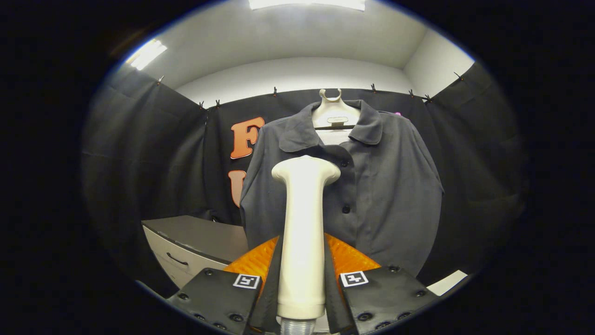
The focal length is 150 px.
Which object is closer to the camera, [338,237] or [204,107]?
[338,237]

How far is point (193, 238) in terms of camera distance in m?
0.364

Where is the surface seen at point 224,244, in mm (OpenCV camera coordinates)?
(-232, 247, 370)

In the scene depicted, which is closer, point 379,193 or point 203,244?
point 379,193

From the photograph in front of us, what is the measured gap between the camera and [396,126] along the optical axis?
303 millimetres

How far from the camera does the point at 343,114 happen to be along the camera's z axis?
0.349 m

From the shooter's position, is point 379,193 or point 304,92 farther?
point 304,92

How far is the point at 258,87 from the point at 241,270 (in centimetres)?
184.7

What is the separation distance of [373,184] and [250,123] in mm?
1118

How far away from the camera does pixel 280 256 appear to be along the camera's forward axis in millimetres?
98

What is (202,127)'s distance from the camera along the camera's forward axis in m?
1.086

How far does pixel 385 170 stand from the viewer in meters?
0.278

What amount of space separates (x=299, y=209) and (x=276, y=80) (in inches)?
72.64

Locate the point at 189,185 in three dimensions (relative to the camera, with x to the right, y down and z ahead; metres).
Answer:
(-0.842, 0.107, 0.920)

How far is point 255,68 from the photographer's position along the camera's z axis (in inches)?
58.71

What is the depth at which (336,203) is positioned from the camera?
278 millimetres

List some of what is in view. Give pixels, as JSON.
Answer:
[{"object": "drawer cabinet", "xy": [185, 253]}]

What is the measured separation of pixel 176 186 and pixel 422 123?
75.69 inches
